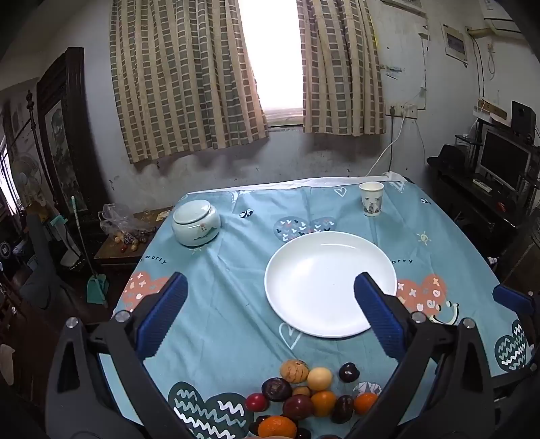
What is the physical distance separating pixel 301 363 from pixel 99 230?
154.1cm

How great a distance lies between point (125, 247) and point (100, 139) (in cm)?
82.4

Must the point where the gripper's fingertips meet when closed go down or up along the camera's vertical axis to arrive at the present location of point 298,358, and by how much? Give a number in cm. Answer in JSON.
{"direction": "down", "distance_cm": 19.1}

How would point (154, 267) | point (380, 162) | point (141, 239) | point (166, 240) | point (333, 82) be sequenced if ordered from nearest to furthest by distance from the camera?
point (154, 267)
point (166, 240)
point (333, 82)
point (141, 239)
point (380, 162)

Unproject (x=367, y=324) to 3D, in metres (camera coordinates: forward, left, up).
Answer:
(0.269, -0.155, -0.175)

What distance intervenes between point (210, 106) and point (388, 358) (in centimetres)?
108.1

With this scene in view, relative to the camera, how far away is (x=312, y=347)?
0.277m

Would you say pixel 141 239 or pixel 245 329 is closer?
pixel 245 329

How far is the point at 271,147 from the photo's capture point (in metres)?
1.131

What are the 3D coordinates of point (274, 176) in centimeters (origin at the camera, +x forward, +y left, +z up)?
(122.7, -3.0, 22.5)

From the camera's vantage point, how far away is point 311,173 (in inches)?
47.76

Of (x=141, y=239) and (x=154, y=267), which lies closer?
(x=154, y=267)

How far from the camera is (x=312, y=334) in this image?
10.65 inches

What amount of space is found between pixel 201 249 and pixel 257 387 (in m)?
0.361

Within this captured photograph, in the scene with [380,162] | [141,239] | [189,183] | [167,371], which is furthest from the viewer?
[189,183]

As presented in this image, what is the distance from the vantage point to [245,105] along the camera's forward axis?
35.88 inches

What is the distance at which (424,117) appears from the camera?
948 mm

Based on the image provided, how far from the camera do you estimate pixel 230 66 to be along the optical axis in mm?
803

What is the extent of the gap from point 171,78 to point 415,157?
5.182 ft

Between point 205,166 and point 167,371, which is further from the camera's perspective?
point 205,166

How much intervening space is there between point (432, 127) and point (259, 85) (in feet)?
3.765

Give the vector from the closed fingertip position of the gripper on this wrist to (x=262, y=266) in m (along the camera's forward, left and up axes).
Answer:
(0.313, 0.016, -0.080)

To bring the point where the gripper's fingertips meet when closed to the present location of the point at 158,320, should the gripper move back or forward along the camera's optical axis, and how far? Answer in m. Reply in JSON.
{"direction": "back", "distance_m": 0.059}

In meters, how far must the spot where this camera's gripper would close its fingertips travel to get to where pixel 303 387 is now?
0.226

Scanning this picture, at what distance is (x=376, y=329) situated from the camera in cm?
7.7

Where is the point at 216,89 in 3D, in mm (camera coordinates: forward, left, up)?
(829, 253, 588)

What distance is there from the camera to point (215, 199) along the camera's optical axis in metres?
0.718
